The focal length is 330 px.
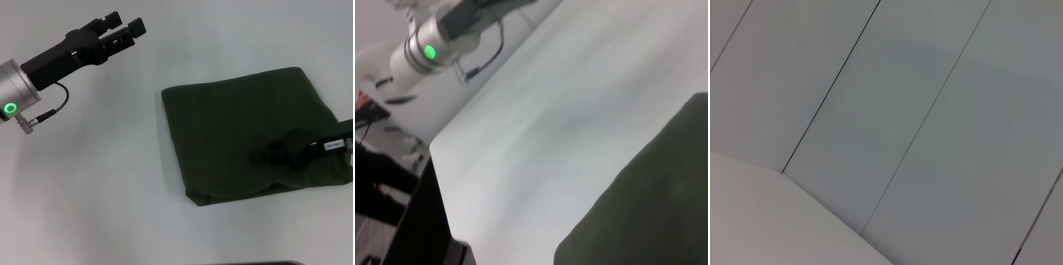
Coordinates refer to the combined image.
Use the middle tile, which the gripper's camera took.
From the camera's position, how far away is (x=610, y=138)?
378 millimetres

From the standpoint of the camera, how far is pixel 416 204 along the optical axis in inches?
28.88

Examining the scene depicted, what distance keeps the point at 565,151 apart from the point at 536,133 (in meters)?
0.090

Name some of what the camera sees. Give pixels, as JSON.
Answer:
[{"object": "shirt", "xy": [653, 210]}]

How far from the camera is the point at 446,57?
402mm

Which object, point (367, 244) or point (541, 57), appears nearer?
point (541, 57)

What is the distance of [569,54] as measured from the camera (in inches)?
23.77

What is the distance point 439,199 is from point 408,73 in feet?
1.422

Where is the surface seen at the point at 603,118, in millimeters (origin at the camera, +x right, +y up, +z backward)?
(85, 19, -412)

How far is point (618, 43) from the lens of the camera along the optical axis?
0.508m

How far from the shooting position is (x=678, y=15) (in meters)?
0.449

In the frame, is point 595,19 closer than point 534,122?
No

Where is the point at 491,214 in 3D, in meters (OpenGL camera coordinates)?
(-0.058, -0.106, -0.443)

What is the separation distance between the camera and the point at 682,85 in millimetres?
356

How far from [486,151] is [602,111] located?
0.234 m

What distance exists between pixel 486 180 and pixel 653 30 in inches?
12.64

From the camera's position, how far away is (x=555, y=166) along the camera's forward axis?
0.416 meters

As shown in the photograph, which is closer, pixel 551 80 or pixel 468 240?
pixel 468 240
